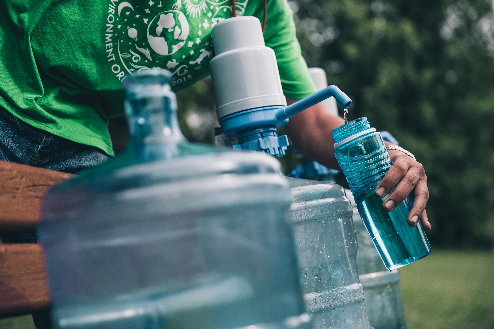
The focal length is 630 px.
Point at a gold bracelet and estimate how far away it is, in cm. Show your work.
Location: (400, 149)
Opposite edges: (386, 145), (416, 159)
Apparent size = sqrt((416 - 386)^2 + (159 - 145)^2) = 33 px
Actual size ≈ 4.8 cm
Depth = focal length * actual size / apparent size = 630 * 4.8 / 33 = 91.6 cm
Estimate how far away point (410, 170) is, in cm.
84.4
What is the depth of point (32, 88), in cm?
83.7
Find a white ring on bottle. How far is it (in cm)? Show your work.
Location: (355, 136)
Opposite edges: (334, 146), (375, 128)
Apparent size = sqrt((375 - 334)^2 + (146 - 128)^2) = 45 px
Actual size ≈ 6.0 cm
Depth = focal length * actual size / apparent size = 630 * 6.0 / 45 = 84.0 cm
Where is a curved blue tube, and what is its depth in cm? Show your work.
Location: (314, 101)
Opposite edges: (276, 113), (344, 93)
Apparent size = sqrt((344 - 276)^2 + (113 - 93)^2) = 71 px
Actual size ≈ 9.3 cm
Depth = focal length * actual size / apparent size = 630 * 9.3 / 71 = 82.5 cm
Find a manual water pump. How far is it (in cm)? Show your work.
Location: (254, 88)
Opposite edges: (222, 21), (284, 153)
Apparent size = sqrt((284 - 222)^2 + (153 - 21)^2) = 146 px
Actual size ≈ 19.6 cm
Depth = focal length * actual size / apparent size = 630 * 19.6 / 146 = 84.6 cm
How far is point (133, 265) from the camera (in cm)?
61.0
